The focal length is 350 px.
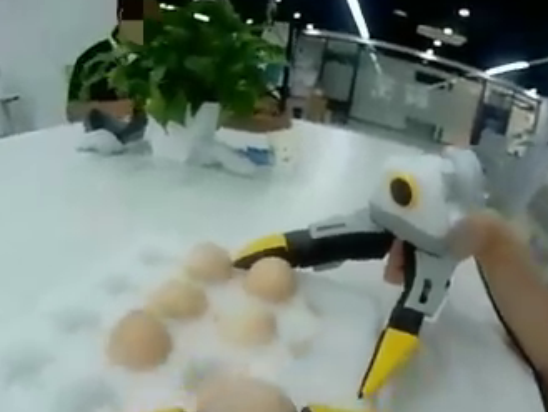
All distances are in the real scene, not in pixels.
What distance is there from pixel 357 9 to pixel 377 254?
539.6cm

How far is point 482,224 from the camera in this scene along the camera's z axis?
27.8cm

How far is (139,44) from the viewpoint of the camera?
0.615m

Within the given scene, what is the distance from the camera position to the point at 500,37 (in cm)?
404.0

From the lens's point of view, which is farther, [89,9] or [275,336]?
[89,9]

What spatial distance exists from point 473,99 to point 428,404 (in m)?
6.193

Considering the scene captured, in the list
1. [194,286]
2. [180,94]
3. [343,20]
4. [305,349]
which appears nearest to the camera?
[305,349]

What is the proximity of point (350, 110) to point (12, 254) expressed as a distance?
5.735 meters

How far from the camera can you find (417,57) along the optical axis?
5107 millimetres

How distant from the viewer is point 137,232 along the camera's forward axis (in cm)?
40.0

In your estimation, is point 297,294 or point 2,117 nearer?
point 297,294

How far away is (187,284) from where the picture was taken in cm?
24.6

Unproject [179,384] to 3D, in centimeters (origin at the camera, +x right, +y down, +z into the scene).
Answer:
(-5.2, 10.0, 17.6)

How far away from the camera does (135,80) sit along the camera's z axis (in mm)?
619

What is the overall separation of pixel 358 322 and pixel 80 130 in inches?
38.46

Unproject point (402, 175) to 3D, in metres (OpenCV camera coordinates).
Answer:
(0.096, -0.024, 0.251)

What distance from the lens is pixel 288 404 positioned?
0.103 meters

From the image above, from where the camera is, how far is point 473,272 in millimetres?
453

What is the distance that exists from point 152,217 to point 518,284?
0.438 meters

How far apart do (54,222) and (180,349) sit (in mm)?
299

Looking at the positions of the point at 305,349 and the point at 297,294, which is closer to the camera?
the point at 305,349

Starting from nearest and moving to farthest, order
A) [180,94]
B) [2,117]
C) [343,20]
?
[180,94] < [2,117] < [343,20]

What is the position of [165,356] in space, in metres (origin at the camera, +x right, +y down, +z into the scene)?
(-0.064, 0.089, 0.191)
